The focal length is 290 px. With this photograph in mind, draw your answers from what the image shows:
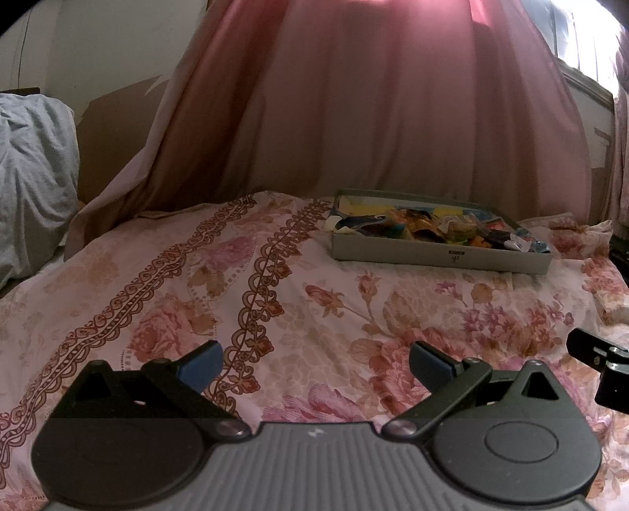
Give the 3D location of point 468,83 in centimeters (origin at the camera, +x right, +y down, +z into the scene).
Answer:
(34.5, -43.0, 49.7)

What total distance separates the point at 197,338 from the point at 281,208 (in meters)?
0.281

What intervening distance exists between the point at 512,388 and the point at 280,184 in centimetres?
64.0

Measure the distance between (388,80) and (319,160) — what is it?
0.259 meters

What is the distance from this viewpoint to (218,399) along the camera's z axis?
0.227 m

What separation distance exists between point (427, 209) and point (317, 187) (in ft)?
0.920

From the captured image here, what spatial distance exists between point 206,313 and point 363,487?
0.312 metres

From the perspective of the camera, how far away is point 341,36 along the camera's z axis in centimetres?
51.2

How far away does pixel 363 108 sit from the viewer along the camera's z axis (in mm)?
596

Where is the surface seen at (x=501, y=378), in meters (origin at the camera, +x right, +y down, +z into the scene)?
(0.063, 0.036, 0.081)

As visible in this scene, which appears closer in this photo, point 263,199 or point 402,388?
point 402,388

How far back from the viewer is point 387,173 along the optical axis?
666 mm

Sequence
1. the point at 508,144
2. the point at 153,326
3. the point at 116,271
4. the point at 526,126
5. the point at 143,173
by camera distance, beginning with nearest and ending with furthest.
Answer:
the point at 153,326
the point at 116,271
the point at 143,173
the point at 526,126
the point at 508,144

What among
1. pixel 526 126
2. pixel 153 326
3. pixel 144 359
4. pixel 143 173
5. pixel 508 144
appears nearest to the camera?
pixel 144 359

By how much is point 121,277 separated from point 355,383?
0.341 metres

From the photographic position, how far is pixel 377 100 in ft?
1.911

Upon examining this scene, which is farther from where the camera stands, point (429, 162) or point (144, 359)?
point (429, 162)

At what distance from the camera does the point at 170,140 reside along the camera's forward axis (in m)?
0.468

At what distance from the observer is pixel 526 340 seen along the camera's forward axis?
30.1 cm

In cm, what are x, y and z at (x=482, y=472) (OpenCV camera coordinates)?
(3.2, 3.8, 4.0)

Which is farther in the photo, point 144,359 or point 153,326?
point 153,326

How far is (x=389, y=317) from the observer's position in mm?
324

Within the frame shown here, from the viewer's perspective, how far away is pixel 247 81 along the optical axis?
0.513 m
